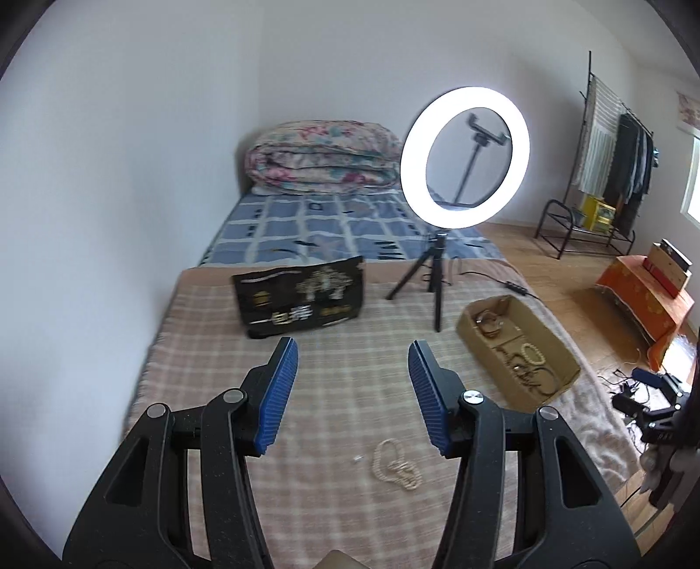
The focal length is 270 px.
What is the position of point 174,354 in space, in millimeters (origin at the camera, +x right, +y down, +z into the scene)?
(-332, 149, 415)

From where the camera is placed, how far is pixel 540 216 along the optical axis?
1962mm

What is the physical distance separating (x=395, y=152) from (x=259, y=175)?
60.3 centimetres

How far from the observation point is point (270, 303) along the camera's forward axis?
45.4 cm

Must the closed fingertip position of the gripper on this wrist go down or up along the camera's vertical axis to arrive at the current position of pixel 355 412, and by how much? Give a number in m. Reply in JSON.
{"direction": "down", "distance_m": 0.176}

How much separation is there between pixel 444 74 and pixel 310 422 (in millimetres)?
1849

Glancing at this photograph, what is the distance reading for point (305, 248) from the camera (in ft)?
2.571

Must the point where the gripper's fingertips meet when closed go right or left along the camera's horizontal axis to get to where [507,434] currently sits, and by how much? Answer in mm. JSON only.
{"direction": "right", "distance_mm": 48}

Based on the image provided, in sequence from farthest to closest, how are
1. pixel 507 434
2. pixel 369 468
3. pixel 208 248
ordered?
1. pixel 208 248
2. pixel 369 468
3. pixel 507 434

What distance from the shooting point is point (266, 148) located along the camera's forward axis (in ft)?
3.305

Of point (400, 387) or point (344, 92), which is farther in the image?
point (344, 92)

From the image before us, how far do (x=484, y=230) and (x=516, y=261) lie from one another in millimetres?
412

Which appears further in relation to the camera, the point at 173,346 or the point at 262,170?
the point at 262,170

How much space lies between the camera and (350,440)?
339 mm

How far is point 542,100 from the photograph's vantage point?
4.393ft

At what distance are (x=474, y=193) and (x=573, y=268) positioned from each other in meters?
1.748

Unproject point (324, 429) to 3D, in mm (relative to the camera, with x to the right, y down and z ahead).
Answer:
(-39, 226, 351)

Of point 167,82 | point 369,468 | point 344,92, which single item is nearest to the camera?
point 369,468

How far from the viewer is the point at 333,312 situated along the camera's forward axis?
1.669ft

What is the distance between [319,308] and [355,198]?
802 millimetres

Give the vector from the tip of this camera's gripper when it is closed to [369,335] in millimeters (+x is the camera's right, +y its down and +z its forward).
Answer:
(37, 81, 384)

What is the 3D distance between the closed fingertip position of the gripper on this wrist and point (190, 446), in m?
0.088

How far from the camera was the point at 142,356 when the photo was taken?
39.0 cm

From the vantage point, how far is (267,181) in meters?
1.104

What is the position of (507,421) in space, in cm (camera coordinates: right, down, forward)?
(5.0, 4.6, 6.6)

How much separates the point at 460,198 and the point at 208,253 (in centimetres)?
71.0

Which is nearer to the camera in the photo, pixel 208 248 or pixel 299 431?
pixel 299 431
